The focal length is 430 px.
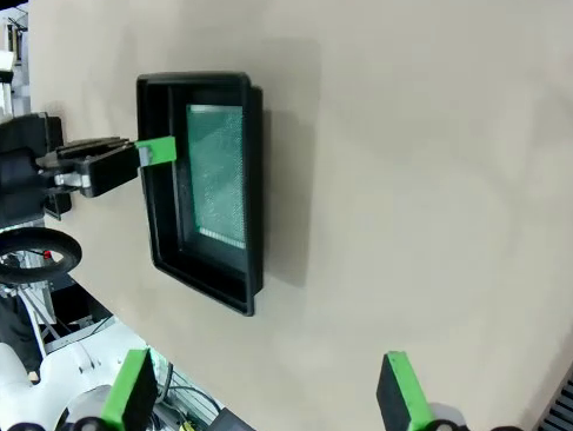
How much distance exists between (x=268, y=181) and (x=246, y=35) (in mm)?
123

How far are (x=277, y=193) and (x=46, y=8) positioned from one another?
60.2 cm

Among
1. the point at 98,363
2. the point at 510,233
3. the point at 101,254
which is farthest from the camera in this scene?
the point at 98,363

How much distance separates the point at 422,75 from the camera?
23.8cm

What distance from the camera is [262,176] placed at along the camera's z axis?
0.326 meters

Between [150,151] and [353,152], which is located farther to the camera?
[150,151]

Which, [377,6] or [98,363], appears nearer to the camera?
[377,6]

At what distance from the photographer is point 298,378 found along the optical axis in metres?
0.376

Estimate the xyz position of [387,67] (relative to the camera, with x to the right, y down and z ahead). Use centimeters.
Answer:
(6.5, -9.4, 25.2)

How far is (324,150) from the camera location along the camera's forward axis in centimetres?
30.1

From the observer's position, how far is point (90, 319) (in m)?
2.599

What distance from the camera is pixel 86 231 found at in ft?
2.118

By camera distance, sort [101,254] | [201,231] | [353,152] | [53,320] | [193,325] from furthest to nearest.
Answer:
[53,320]
[101,254]
[193,325]
[201,231]
[353,152]

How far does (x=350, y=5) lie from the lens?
0.842 ft

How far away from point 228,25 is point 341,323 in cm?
26.5

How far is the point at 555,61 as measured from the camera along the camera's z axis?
183 millimetres

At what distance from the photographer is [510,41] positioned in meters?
0.197

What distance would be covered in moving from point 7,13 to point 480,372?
11.636 feet

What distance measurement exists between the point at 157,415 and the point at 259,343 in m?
0.669

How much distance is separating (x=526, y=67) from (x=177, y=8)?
318 mm

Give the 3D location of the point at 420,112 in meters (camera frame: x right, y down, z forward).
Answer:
(0.083, -0.064, 0.246)

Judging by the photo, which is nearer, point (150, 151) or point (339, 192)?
point (339, 192)

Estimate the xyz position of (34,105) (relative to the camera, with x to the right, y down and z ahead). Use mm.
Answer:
(-496, -228, 714)
